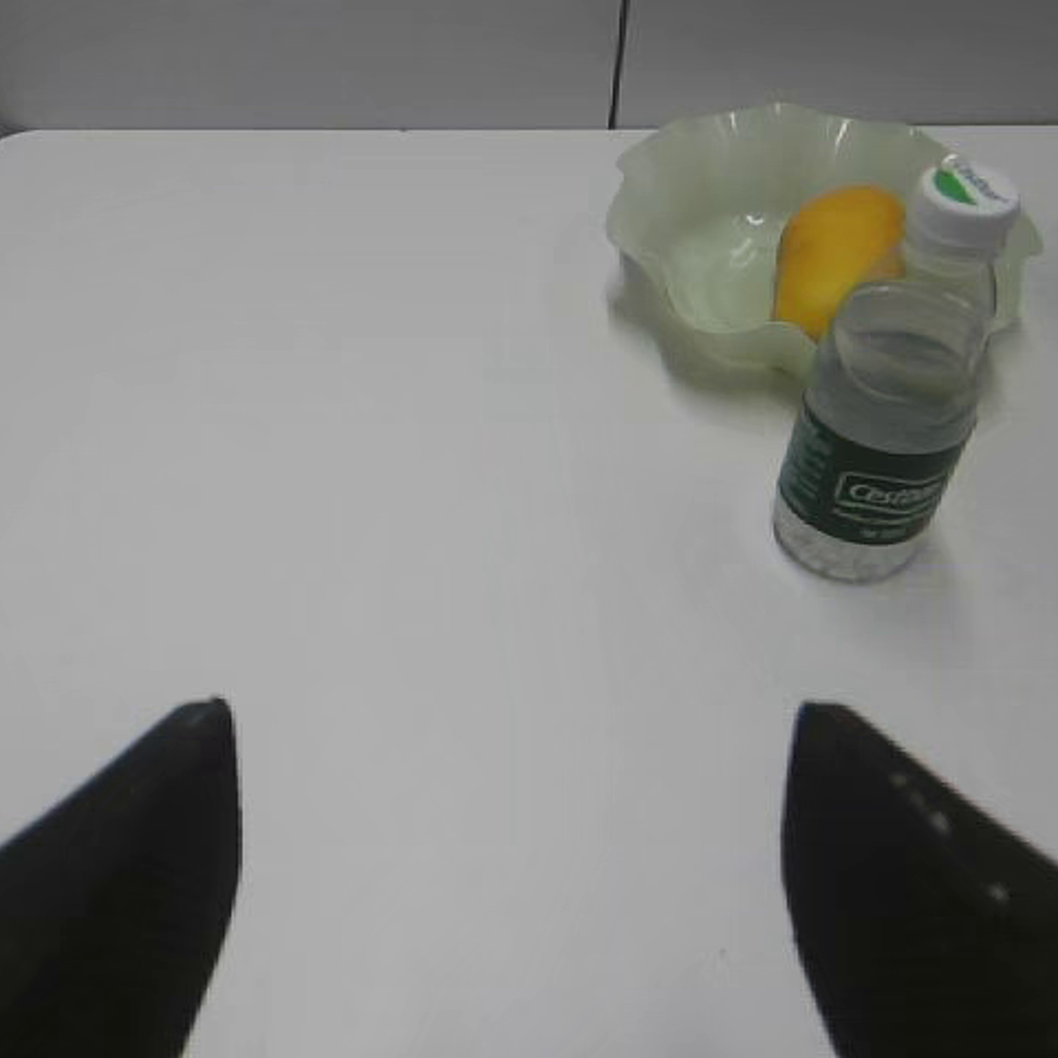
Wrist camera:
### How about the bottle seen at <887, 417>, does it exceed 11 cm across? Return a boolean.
False

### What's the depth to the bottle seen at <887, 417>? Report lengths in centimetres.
38.2 cm.

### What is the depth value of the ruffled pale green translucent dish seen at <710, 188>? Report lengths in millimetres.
608 mm.

